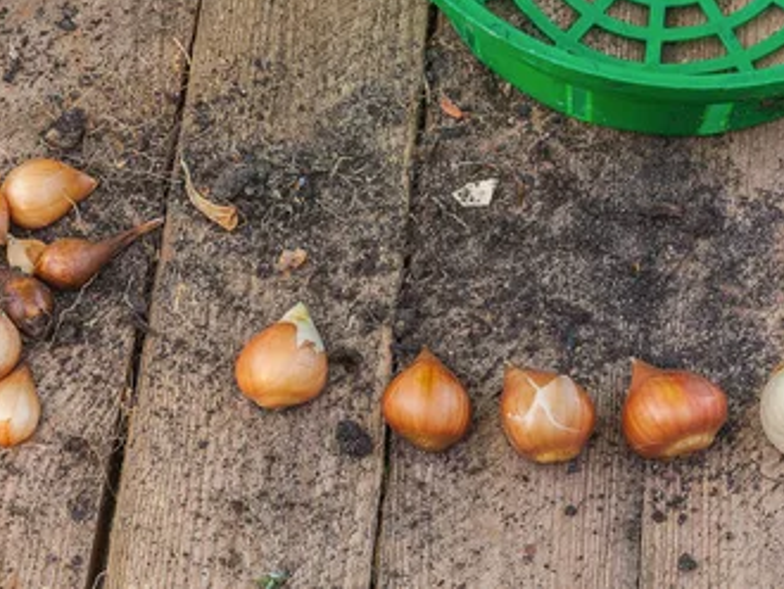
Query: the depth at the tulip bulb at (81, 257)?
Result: approx. 0.897 m
